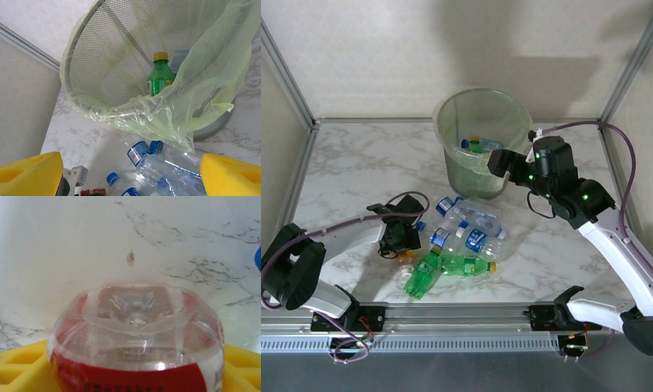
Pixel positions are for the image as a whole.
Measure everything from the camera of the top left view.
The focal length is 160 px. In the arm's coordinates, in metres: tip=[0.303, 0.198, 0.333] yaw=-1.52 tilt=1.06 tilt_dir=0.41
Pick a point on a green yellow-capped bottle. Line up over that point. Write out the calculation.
Green yellow-capped bottle: at (160, 77)
Going straight down, the gripper lands at: (214, 184)
Offset right in the picture ≈ -0.032 m
Offset up in the picture ≈ 0.176 m
Picture right, in the arm's axes = (cos(yaw), sin(yaw)) = (cos(-1.52), sin(-1.52)) = (0.051, -0.999)
Picture up, in the arm's axes = (-sin(yaw), cos(yaw)) = (0.999, 0.051)
Move = offset right · picture right + offset up · picture up = -0.032 · (0.051, -0.999) + 0.176 · (0.999, 0.051) = (0.174, 0.041) m
Goal = tip + move = (0.303, 0.198) + (0.174, 0.041) = (0.477, 0.239) m
Distance to move = √(0.174² + 0.041²) = 0.179 m
Already lined up (within 0.02 m)? 0.179 ≥ 0.02, so no
